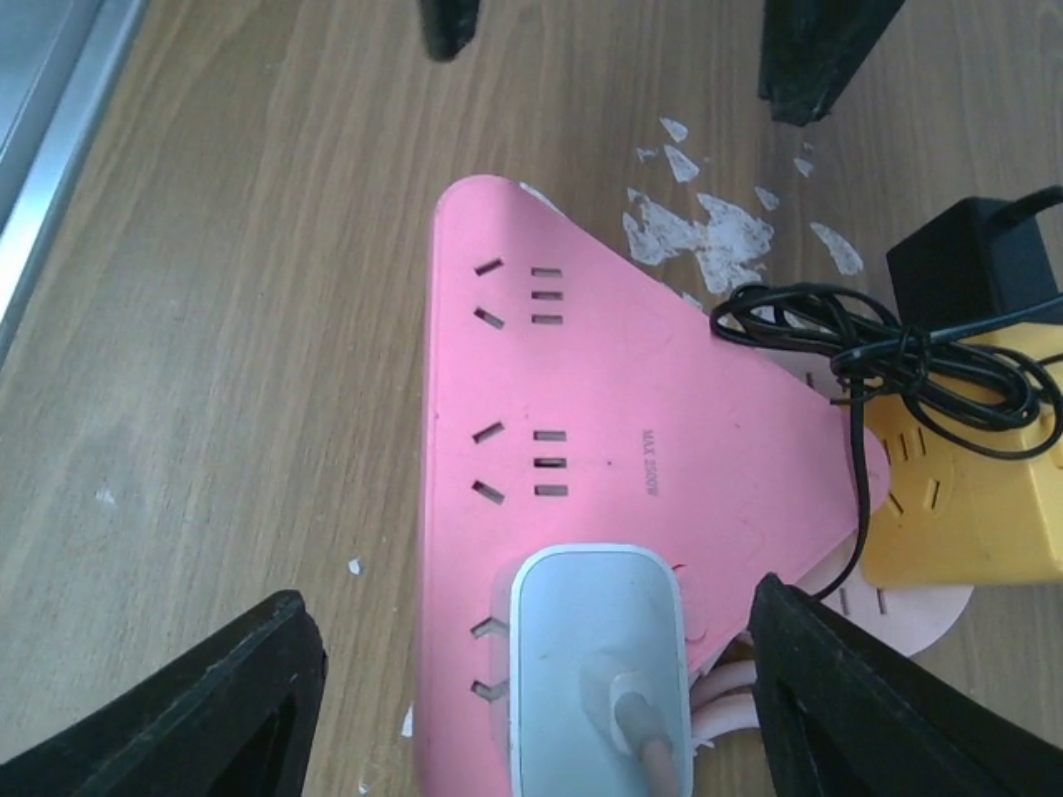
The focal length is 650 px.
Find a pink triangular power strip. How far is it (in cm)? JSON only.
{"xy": [592, 415], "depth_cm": 15.2}
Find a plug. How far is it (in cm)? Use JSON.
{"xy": [975, 264], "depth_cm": 18.2}
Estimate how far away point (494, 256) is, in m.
0.160
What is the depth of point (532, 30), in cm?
26.0
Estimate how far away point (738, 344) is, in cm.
16.4
